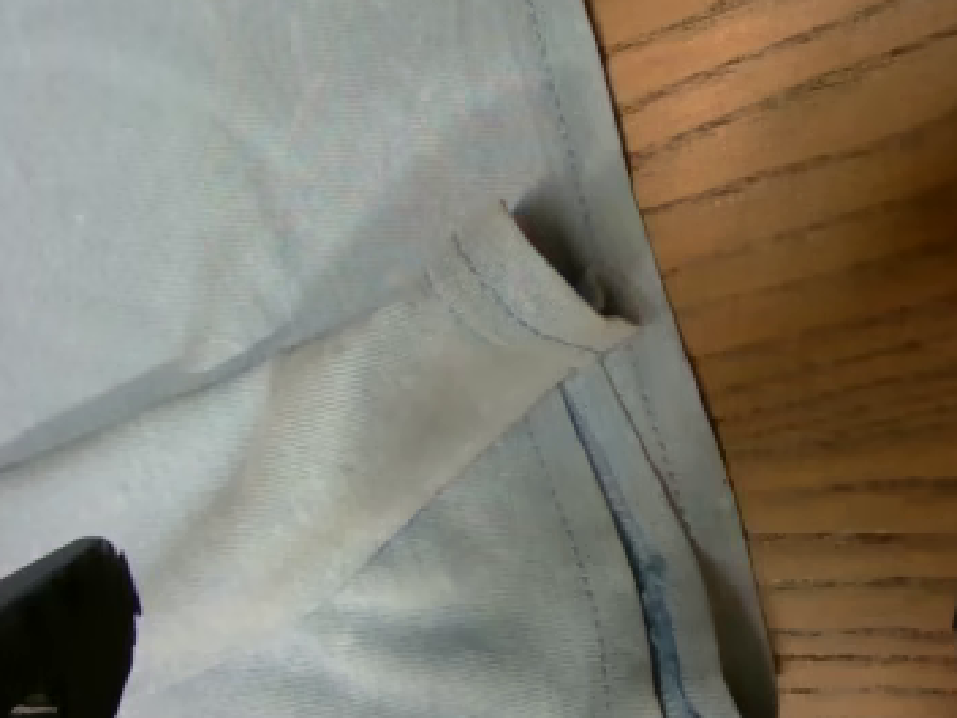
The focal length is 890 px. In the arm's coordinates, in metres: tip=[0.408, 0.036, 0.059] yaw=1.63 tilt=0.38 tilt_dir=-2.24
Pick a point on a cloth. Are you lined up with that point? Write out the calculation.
Cloth: pixel (137, 47)
Spot straight below the gripper: (651, 396)
Offset right in the picture: about -0.107 m
Offset up in the picture: about 0.062 m
Picture right, in the arm's axes = (cos(yaw), sin(yaw)) = (cos(1.63), sin(1.63)) = (-0.059, 0.998)
Picture up, in the arm's axes = (-sin(yaw), cos(yaw)) = (-0.998, -0.059)
Move = offset right * picture right + offset up * picture up = -0.107 * (-0.059, 0.998) + 0.062 * (-0.998, -0.059) = (-0.056, -0.110) m
Goal = tip + move = (0.408, 0.036) + (-0.056, -0.110) = (0.352, -0.074) m
Distance to move = sqrt((-0.056)^2 + (-0.110)^2) = 0.123 m
Lined up (within 0.02 m)? 0.123 >= 0.02, so no
